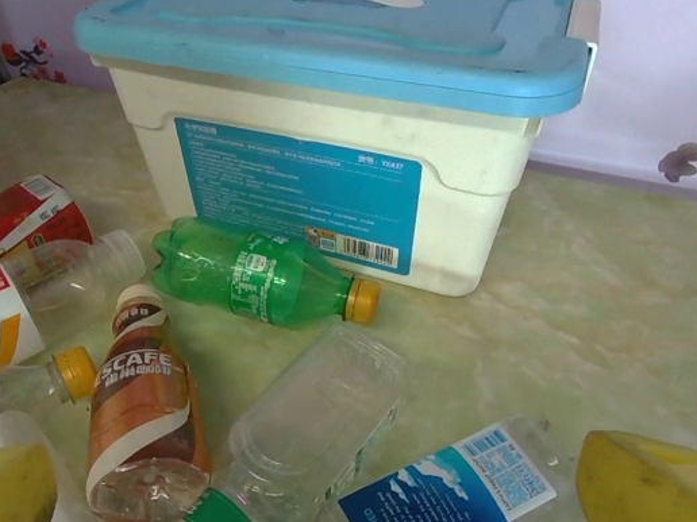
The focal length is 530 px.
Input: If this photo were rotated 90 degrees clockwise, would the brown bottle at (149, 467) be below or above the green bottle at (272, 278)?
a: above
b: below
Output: a: above
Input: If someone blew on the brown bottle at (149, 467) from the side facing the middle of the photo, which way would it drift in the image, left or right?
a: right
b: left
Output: b: left
